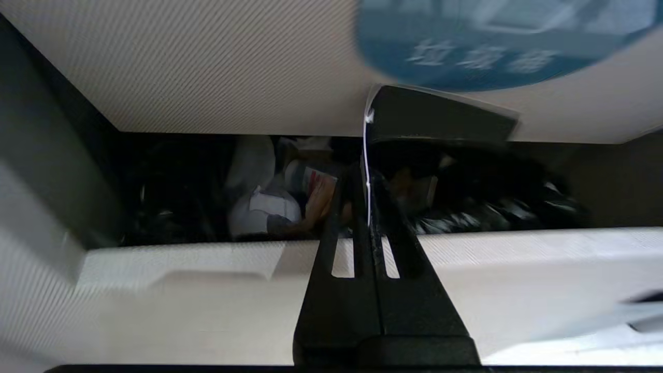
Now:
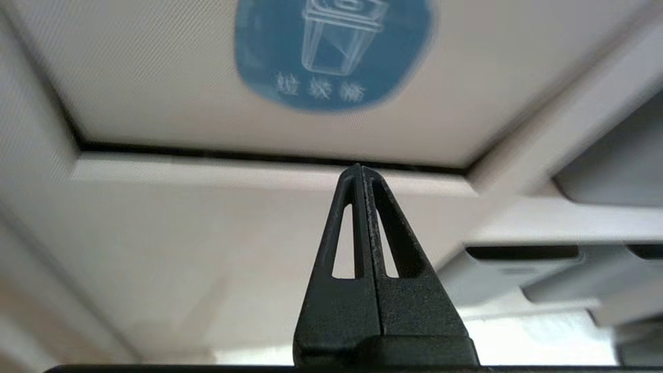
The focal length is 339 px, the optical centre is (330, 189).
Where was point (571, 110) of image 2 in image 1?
out of view
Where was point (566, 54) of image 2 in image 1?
out of view
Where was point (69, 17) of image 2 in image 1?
out of view
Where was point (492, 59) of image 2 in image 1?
out of view
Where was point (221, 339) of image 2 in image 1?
out of view
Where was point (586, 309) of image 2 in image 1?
out of view
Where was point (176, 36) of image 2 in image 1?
out of view
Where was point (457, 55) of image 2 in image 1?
out of view
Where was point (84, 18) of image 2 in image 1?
out of view
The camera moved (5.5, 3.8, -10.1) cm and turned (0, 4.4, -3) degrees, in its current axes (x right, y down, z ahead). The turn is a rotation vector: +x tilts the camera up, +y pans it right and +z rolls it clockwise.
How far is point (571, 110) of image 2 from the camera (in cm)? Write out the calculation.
In image 1: out of view, so can't triangulate
Depth by eye ≈ 23.3 cm
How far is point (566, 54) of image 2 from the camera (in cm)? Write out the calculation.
In image 1: out of view, so can't triangulate
Depth by eye ≈ 18.9 cm
